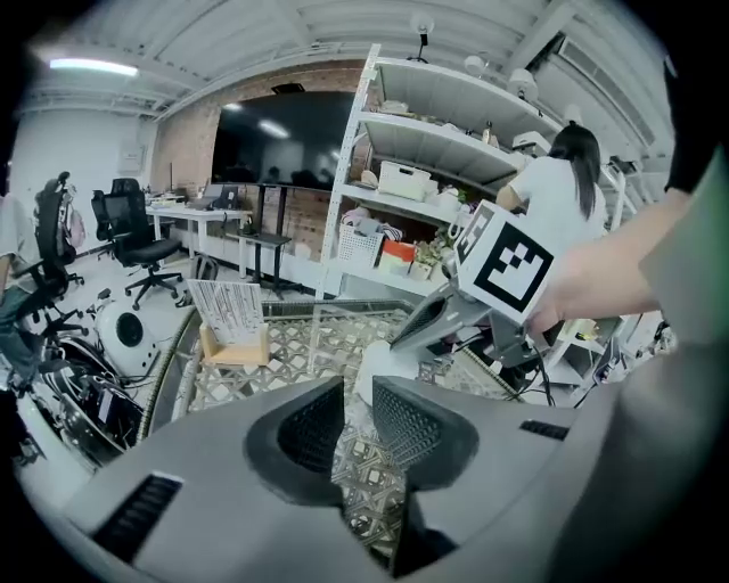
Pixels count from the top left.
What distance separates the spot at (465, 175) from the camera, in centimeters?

It's about 110.2 centimeters away.

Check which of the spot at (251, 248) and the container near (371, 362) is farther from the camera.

My answer is the spot at (251, 248).

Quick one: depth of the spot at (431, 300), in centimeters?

Roughly 19.7 centimeters.

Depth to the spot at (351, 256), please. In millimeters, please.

Approximately 996 millimeters.

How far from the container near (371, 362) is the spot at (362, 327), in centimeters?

21.3 centimeters

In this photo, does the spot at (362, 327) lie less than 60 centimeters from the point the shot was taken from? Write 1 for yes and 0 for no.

1

